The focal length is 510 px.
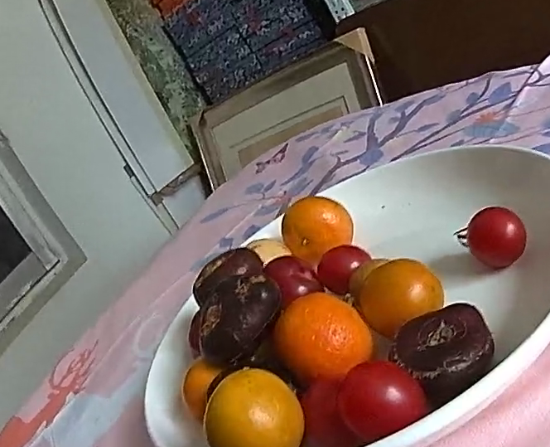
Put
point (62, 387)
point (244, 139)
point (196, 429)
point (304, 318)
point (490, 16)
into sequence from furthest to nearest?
point (244, 139)
point (490, 16)
point (62, 387)
point (196, 429)
point (304, 318)

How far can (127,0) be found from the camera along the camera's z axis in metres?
1.60

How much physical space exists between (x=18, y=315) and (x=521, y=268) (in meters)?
1.39

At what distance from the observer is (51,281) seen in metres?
1.39

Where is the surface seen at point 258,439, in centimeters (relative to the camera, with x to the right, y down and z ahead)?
(-0.7, 7.3, 16.4)

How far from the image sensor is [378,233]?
0.34 m

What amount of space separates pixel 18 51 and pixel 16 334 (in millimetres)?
825

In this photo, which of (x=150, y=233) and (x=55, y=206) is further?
(x=150, y=233)

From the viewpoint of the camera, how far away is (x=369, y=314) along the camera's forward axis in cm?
22.0

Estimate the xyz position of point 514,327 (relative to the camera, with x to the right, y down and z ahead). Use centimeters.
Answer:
(9.9, 4.1, 19.2)

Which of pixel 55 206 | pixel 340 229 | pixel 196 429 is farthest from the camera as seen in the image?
pixel 55 206

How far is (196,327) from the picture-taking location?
10.06 inches

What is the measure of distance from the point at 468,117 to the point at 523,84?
0.08 meters

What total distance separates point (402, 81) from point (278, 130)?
389 mm

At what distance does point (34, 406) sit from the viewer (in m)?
0.45

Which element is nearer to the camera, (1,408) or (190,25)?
(1,408)

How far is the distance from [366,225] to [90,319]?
1205mm

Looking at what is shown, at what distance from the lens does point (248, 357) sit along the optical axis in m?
0.23

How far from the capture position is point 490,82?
543 mm

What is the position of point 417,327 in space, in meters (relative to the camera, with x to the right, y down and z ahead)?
(0.057, 0.041, 0.195)

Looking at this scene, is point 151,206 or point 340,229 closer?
point 340,229

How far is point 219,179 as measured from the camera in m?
1.66

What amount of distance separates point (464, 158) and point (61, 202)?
132.6 centimetres
